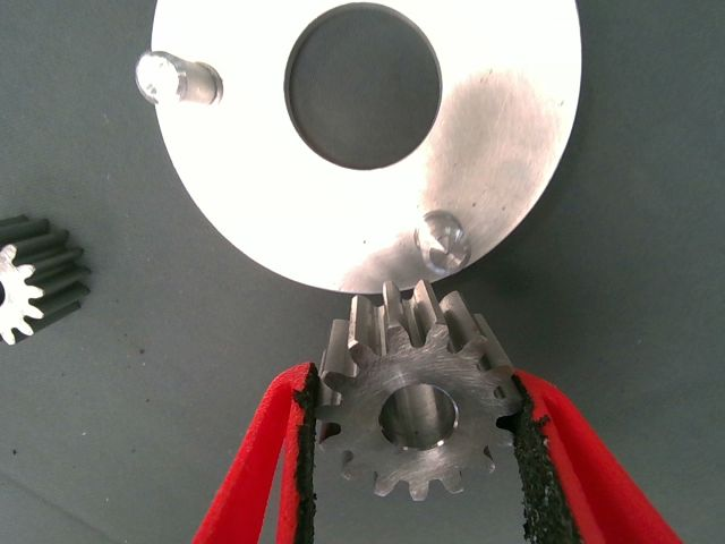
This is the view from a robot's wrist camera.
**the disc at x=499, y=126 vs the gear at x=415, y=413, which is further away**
disc

